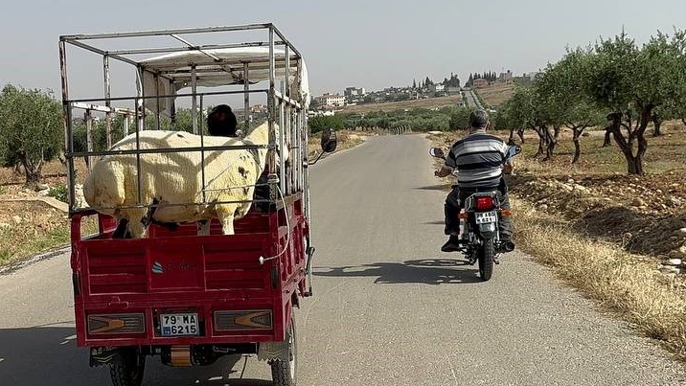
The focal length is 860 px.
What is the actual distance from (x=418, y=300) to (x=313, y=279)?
1.83m

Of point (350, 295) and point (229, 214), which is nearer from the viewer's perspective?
point (229, 214)

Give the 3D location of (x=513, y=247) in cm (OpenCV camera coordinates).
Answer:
(202, 66, 1055)

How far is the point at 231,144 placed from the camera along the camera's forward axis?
5.93 meters

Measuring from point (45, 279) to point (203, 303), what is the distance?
629 centimetres

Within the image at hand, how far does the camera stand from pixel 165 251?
18.2ft

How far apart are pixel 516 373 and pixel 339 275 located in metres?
4.57

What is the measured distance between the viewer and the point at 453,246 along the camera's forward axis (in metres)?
10.6

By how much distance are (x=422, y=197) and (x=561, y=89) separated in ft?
35.1

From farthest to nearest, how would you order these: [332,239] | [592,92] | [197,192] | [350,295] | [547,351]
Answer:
[592,92] > [332,239] > [350,295] > [547,351] > [197,192]

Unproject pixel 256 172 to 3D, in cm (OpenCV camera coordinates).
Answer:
(-61, -14, 601)

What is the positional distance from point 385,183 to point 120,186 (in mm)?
22074

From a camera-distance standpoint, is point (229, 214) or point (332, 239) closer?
point (229, 214)

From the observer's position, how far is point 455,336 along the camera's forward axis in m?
7.44

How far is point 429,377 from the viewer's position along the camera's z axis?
6.25 m

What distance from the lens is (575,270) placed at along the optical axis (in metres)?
10.0

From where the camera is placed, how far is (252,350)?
19.0 feet

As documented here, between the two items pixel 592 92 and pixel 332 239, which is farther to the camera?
pixel 592 92

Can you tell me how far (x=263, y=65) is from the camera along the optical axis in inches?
340

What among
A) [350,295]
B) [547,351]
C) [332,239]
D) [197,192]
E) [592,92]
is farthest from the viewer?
[592,92]

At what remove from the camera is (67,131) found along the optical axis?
228 inches

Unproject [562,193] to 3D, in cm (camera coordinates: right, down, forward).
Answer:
(484, 1, 1967)

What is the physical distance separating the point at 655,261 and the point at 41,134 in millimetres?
31640
